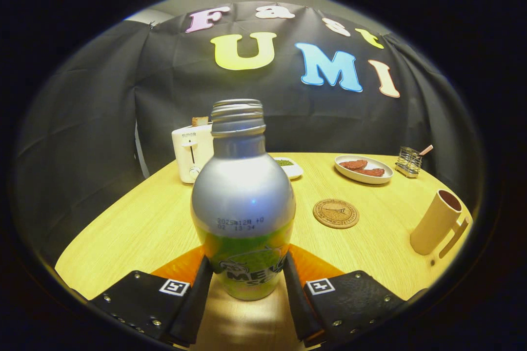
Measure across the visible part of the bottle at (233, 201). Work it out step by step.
True size ~ 5.9 cm
Edge pixels: (191, 216), (290, 183)
Size in pixels = sqrt((290 - 191)**2 + (216 - 183)**2) = 104 px
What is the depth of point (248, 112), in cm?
7.4
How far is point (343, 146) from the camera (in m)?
0.66
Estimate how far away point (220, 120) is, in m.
0.07
